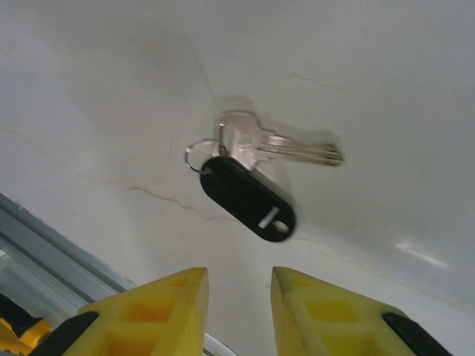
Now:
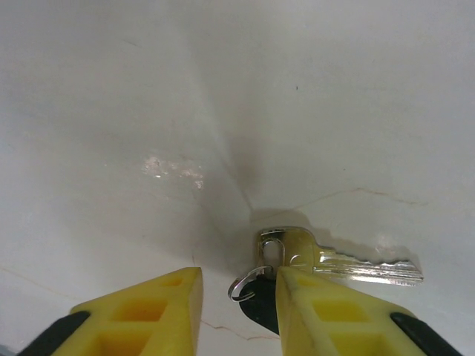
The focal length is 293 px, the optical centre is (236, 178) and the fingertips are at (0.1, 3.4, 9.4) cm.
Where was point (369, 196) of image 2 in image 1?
[301, 82]
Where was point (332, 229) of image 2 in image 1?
[273, 113]
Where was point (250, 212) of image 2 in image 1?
[212, 99]
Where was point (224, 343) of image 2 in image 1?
[190, 223]
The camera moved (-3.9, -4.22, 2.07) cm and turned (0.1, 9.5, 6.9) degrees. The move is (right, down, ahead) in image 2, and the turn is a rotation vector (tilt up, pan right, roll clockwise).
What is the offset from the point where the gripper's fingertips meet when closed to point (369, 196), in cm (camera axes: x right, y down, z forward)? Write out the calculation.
Same point in image 1: (301, 82)
Lens distortion: small
With the camera's turn undone = (301, 82) rotated by (-0.1, -9.5, -6.9) degrees = (240, 80)
Shift in x = 240 - 369 = -129 px
Pixels from centre = 240 - 236 = 4 px
Depth = (focal length * move right - pixels from centre * move ahead) / shift = (293 * (-3.9) - 4 * 2.07) / (-129) = (-1142.7 - 8.28) / (-129) = -1150.98 / (-129) = 8.9 cm
Right of the camera = (x - centre x) * depth / focal length = (369 - 236) * 8.9 / 293 = 4.0 cm
Down from the camera = (y - centre y) * depth / focal length = (196 - 178) * 8.9 / 293 = 0.5 cm
From the fingertips = (right, down, depth) - fingertips = (4.0, 0.5, 8.9) - (0.1, 3.4, 9.4) = (3.9, -2.9, -0.5) cm
Between the fingers? no
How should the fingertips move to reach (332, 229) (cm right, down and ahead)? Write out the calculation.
Same point in image 1: (273, 113)
Lens distortion: small
With the camera's turn undone = (273, 113) rotated by (-0.1, -9.5, -6.9) degrees = (216, 113)
Shift in x = 216 - 332 = -116 px
Pixels from centre = 216 - 236 = -20 px
Depth = (focal length * move right - pixels from centre * move ahead) / shift = (293 * (-3.9) - (-20) * 2.07) / (-116) = (-1142.7 - (-41.4)) / (-116) = -1101.3 / (-116) = 9.5 cm
Right of the camera = (x - centre x) * depth / focal length = (332 - 236) * 9.5 / 293 = 3.1 cm
Down from the camera = (y - centre y) * depth / focal length = (229 - 178) * 9.5 / 293 = 1.7 cm
From the fingertips = (right, down, depth) - fingertips = (3.1, 1.7, 9.5) - (0.1, 3.4, 9.4) = (3.0, -1.7, 0.1) cm
Between the fingers? maybe
